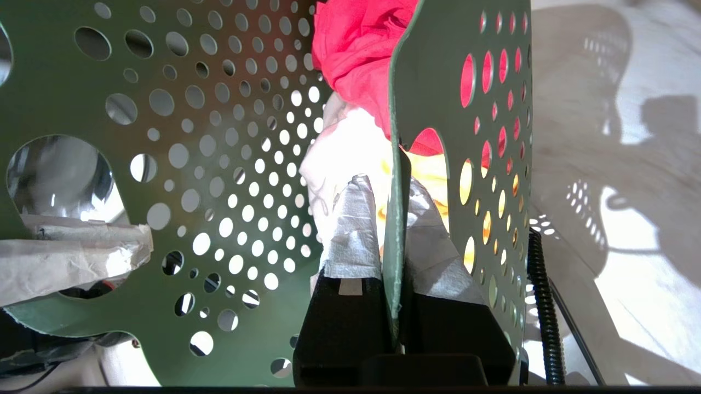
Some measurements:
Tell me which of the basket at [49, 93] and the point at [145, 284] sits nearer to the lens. Pretty sure it's the basket at [49, 93].
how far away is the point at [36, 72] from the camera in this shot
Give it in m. The camera is 0.167 metres from the point at [36, 72].
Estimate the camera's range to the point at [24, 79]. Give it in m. About 0.163 metres.
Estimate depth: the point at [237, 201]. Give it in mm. It's roughly 278 millimetres from the lens.
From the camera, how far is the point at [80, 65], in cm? Somewhere near 18.1 centimetres.
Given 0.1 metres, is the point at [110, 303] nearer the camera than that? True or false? false
